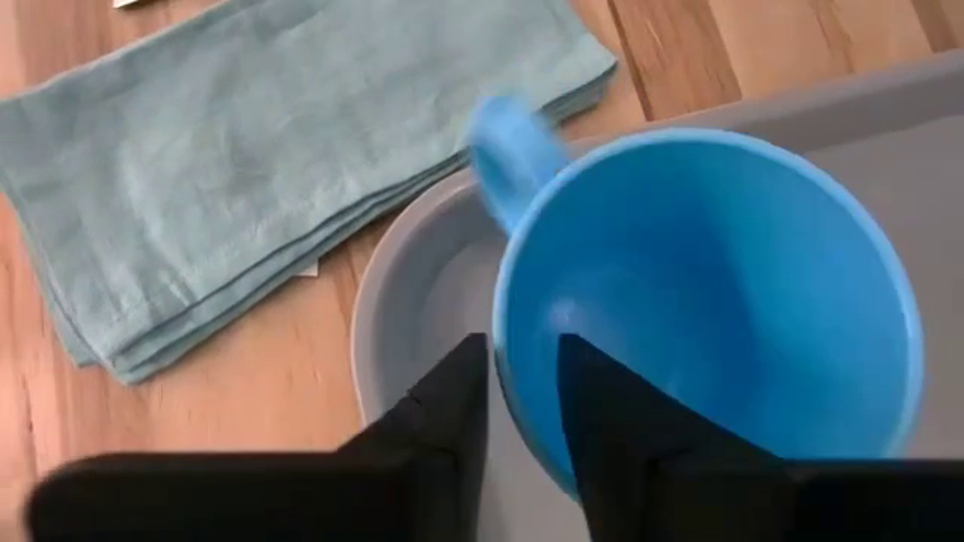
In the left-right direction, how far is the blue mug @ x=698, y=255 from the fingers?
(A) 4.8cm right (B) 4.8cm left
A
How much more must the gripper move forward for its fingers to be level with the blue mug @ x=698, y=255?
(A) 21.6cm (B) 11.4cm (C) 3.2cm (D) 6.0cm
C
